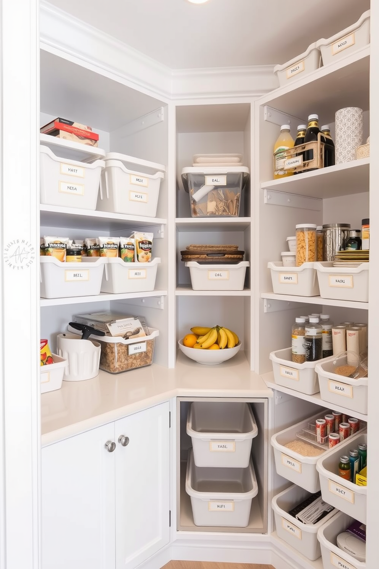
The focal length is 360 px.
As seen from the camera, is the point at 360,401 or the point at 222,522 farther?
the point at 222,522

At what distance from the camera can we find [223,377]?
71.1 inches

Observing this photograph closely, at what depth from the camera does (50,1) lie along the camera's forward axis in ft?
4.49

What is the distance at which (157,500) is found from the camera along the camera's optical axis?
1.60 meters

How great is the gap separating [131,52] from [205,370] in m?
1.58

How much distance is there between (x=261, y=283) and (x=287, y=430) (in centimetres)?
69

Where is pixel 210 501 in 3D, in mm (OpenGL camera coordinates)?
(97, -994, -1657)

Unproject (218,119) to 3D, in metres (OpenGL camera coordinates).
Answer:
(0.16, 0.94, -2.05)

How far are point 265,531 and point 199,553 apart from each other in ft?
1.09

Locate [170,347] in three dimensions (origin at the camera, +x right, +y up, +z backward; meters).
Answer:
(-0.10, -0.34, -1.95)

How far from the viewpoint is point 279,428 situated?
1712 mm

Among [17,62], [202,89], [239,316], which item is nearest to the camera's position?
[17,62]

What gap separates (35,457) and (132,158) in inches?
51.1

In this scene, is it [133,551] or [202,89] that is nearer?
[133,551]

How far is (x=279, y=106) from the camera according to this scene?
1.77 m

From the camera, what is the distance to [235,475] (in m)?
1.96

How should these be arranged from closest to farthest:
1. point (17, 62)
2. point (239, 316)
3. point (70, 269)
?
point (17, 62), point (70, 269), point (239, 316)

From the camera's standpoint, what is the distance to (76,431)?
4.25 feet

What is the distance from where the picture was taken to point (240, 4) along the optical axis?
1383mm

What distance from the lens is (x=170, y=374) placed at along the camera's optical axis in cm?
186

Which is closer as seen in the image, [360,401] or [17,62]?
[17,62]

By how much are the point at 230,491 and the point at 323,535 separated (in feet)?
1.69

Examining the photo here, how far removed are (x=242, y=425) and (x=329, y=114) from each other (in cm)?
175
